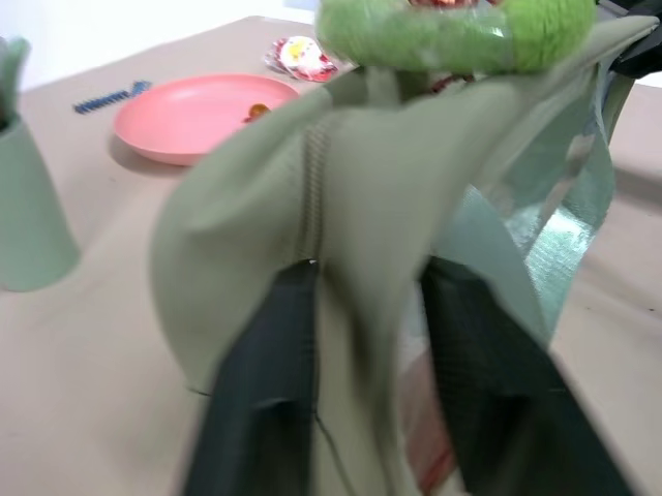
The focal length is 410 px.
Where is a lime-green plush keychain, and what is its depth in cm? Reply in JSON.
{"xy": [515, 35], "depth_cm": 10.8}
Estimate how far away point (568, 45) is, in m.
0.111
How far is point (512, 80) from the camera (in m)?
0.113
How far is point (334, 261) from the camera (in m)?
0.102
